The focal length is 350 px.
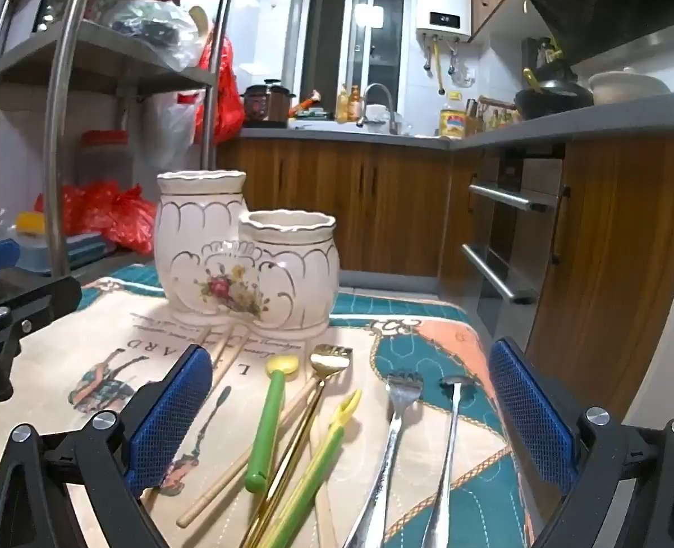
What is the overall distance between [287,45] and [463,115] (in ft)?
3.985

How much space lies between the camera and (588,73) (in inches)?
39.59

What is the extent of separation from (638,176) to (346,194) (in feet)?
4.623

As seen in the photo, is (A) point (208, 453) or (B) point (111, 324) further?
(B) point (111, 324)

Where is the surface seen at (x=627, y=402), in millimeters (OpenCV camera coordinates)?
(375, 179, 309)

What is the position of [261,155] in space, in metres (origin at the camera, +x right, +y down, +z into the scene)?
(-0.383, -0.590, 1.637)

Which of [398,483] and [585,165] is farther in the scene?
[585,165]

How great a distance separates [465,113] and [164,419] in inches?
81.62

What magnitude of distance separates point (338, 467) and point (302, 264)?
0.151 m

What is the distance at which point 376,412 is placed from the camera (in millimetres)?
206

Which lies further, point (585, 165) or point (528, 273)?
point (528, 273)

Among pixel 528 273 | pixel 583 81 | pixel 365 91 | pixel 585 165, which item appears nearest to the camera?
pixel 585 165

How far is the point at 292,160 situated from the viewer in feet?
5.348

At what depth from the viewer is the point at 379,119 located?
1952 millimetres

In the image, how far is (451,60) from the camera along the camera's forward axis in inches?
71.59

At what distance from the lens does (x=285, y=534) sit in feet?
0.371

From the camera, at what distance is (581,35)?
862 mm

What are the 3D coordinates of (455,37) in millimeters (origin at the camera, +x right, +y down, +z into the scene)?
(743, -1484, 1713)

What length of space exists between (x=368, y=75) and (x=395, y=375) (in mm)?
2318

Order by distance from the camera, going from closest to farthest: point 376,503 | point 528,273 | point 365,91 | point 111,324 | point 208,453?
point 376,503 < point 208,453 < point 111,324 < point 528,273 < point 365,91

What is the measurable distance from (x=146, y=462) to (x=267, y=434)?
102 mm

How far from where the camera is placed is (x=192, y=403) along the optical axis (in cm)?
9.1

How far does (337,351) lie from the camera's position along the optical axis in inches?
9.79
